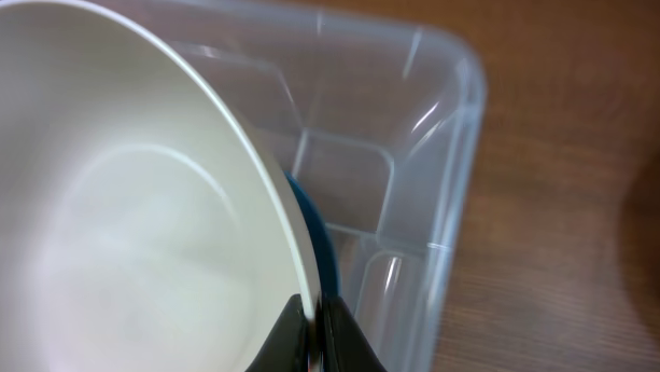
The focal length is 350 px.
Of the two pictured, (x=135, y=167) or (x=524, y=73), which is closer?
(x=135, y=167)

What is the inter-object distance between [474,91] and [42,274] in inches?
11.96

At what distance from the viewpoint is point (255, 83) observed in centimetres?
29.1

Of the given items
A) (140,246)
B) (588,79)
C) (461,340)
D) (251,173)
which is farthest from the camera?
(588,79)

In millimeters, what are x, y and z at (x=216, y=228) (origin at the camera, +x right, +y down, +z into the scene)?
(-45, 16, 136)

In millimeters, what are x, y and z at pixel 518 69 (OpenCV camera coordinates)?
(153, -94, 284)

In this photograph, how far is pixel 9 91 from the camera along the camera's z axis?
134 mm

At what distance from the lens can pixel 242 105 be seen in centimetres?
28.8

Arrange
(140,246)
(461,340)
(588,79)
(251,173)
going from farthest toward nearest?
1. (588,79)
2. (461,340)
3. (140,246)
4. (251,173)

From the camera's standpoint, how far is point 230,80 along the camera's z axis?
29.3 centimetres

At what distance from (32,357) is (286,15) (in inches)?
11.25

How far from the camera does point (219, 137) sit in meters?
0.126

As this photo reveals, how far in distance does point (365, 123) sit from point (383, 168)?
0.040m

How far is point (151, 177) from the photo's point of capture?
0.141 m

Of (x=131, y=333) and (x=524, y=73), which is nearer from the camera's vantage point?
(x=131, y=333)

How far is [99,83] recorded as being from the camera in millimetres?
135

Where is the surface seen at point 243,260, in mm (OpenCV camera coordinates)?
(-33, 29, 135)

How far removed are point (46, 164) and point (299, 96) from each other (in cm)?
18.2

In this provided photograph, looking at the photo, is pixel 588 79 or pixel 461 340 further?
pixel 588 79

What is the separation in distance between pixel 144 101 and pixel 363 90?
188 mm

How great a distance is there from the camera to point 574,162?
271 mm

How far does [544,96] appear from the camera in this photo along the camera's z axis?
279 mm

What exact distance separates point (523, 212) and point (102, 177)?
0.273m
